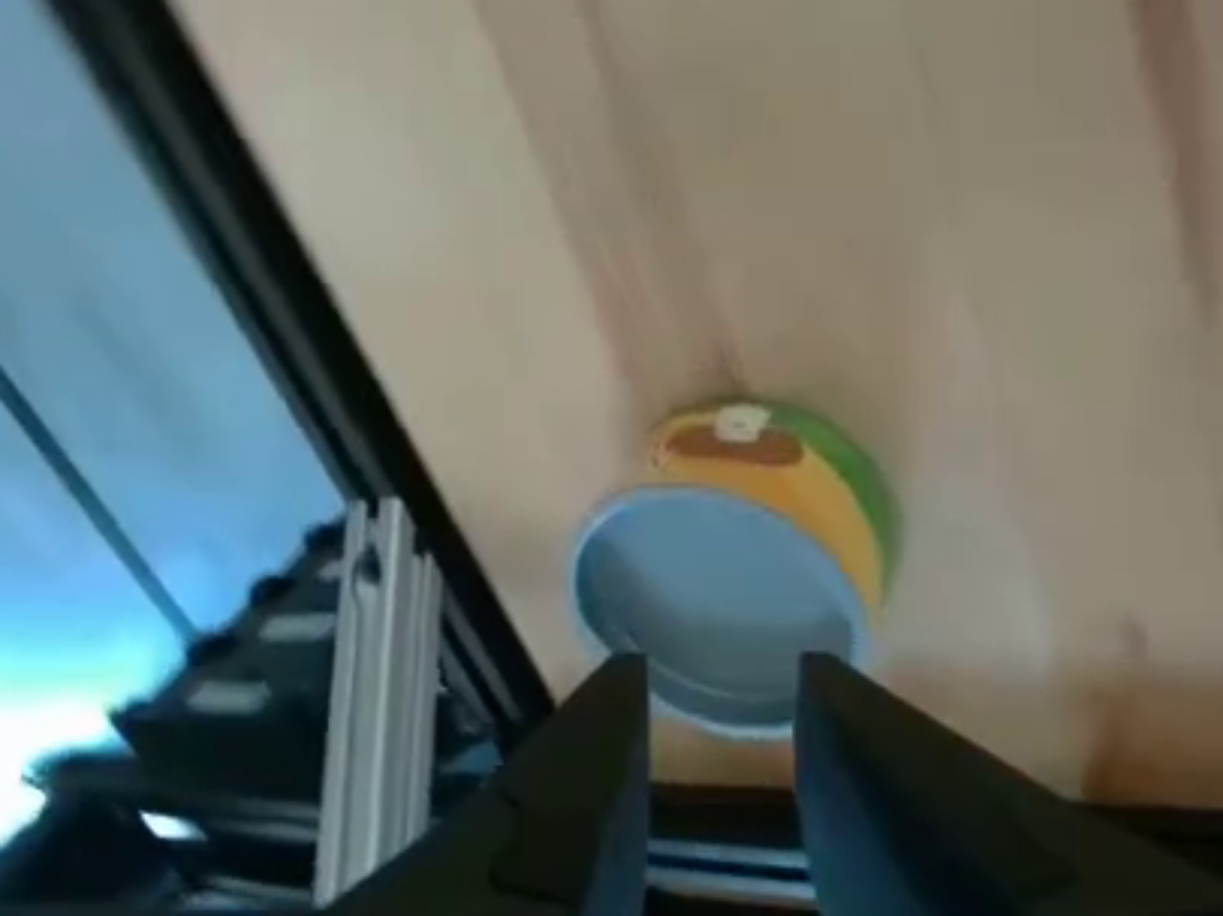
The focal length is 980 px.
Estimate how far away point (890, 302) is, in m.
0.182
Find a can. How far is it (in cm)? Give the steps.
Pixel: (730, 570)
Endpoints: (638, 482), (871, 659)
Span in the image = √((871 − 638)² + (659 − 482)²) = 293 px
Real span ≈ 5.9 cm
Depth = focal length × real span ÷ span in the image = 980 × 5.9 ÷ 293 = 19.7 cm
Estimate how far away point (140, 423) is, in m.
1.078
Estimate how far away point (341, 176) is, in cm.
21.5
